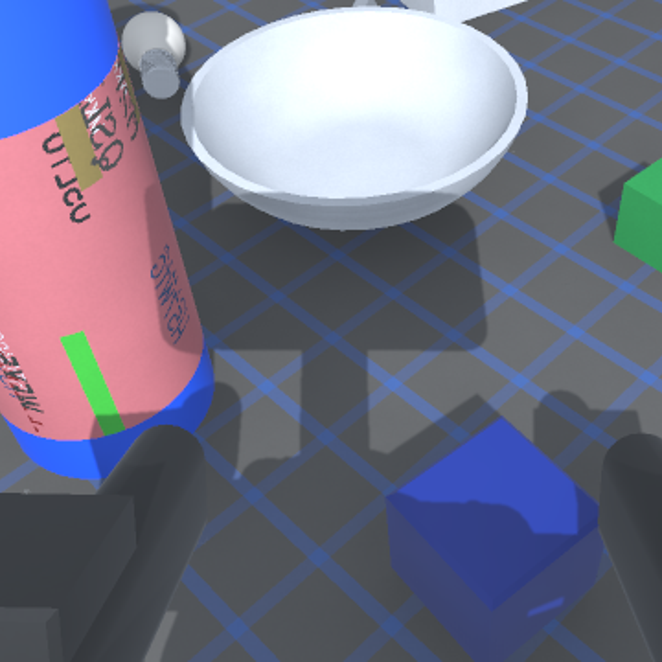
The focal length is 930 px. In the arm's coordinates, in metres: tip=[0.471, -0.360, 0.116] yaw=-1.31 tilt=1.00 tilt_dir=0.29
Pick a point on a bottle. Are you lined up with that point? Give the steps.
Bottle: pixel (24, 208)
Where the gripper would land if it went straight down: (409, 592)
Offset right in the picture ~ -0.062 m
Offset up in the picture ~ 0.030 m
Picture right, in the arm's axes = (cos(yaw), sin(yaw)) = (cos(-1.31), sin(-1.31)) = (0.258, -0.966)
Picture up, in the arm's axes = (-sin(yaw), cos(yaw)) = (0.966, 0.258)
Move = offset right * picture right + offset up * picture up = -0.062 * (0.258, -0.966) + 0.030 * (0.966, 0.258) = (0.013, 0.068) m
Target = tip + move = (0.471, -0.360) + (0.013, 0.068) = (0.484, -0.292) m
Distance to move = sqrt(0.013**2 + 0.068**2) = 0.069 m
Lined up (within 0.02 m)? 0.069 >= 0.02, so no
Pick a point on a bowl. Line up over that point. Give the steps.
Bowl: pixel (355, 114)
Where the gripper would land if it went straight down: (409, 592)
Offset right in the picture ~ -0.018 m
Offset up in the picture ~ 0.160 m
Picture right, in the arm's axes = (cos(yaw), sin(yaw)) = (cos(-1.31), sin(-1.31)) = (0.258, -0.966)
Picture up, in the arm's axes = (-sin(yaw), cos(yaw)) = (0.966, 0.258)
Move = offset right * picture right + offset up * picture up = -0.018 * (0.258, -0.966) + 0.160 * (0.966, 0.258) = (0.150, 0.059) m
Target = tip + move = (0.471, -0.360) + (0.150, 0.059) = (0.621, -0.301) m
Distance to move = sqrt(0.150**2 + 0.059**2) = 0.161 m
Lined up before the move (within 0.02 m)? 0.161 >= 0.02, so no
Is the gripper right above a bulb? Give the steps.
Bulb: pixel (155, 52)
Where the gripper would land if it went straight down: (409, 592)
Offset right in the picture ~ -0.084 m
Offset up in the picture ~ 0.180 m
Picture right, in the arm's axes = (cos(yaw), sin(yaw)) = (cos(-1.31), sin(-1.31)) = (0.258, -0.966)
Picture up, in the arm's axes = (-sin(yaw), cos(yaw)) = (0.966, 0.258)
Move = offset right * picture right + offset up * picture up = -0.084 * (0.258, -0.966) + 0.180 * (0.966, 0.258) = (0.152, 0.128) m
Target = tip + move = (0.471, -0.360) + (0.152, 0.128) = (0.623, -0.232) m
Distance to move = sqrt(0.152**2 + 0.128**2) = 0.199 m
Lined up (within 0.02 m)? 0.199 >= 0.02, so no
